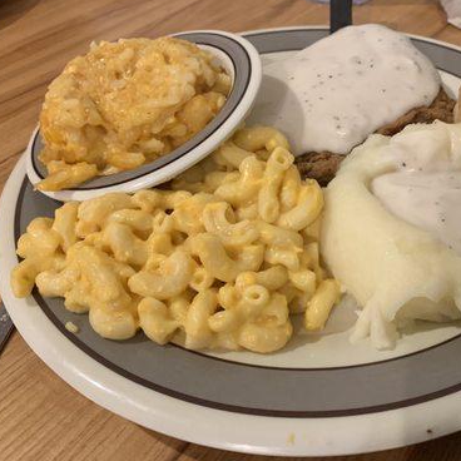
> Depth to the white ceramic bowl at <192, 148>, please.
40.3 cm
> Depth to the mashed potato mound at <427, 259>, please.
35.3 cm
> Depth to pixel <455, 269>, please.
35.1 cm
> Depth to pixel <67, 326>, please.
35.7 cm
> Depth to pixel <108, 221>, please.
38.1 cm
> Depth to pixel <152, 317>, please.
35.4 cm
